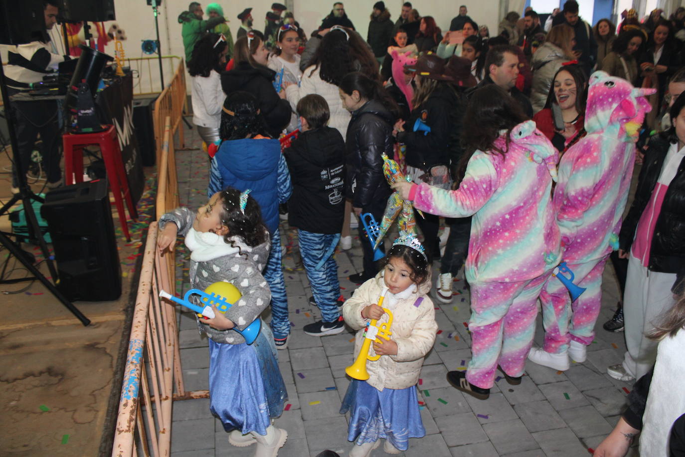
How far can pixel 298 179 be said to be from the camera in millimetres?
4230

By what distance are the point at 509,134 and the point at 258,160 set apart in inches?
63.3

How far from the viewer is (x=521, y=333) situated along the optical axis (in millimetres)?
3701

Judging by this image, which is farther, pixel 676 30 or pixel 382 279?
pixel 676 30

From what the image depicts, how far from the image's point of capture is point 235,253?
290 centimetres

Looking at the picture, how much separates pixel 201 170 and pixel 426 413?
6124 millimetres

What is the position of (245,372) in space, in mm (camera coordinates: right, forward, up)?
(-529, 2990, -785)

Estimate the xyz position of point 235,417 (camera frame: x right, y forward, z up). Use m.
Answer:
(-0.59, 3.02, -1.04)

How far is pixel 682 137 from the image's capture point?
3104 millimetres

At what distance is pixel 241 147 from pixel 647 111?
8.71 ft

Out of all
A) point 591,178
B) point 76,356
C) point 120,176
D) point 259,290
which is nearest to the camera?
point 259,290

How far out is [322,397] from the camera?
149 inches

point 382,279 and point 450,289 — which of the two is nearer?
point 382,279

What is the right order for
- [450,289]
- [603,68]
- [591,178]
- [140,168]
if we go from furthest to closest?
[603,68] → [140,168] → [450,289] → [591,178]

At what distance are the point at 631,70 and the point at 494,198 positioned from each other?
7.26 m

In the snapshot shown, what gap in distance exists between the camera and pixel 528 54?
37.1ft

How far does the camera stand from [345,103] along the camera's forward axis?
462 centimetres

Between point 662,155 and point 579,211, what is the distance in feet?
1.98

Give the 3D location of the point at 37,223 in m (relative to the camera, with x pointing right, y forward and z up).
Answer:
(-2.63, 4.72, 0.05)

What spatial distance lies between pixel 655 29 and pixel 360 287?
30.0 feet

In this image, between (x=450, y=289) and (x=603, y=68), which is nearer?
(x=450, y=289)

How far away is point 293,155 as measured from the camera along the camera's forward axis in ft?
13.5

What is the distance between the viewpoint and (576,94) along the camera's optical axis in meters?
4.00
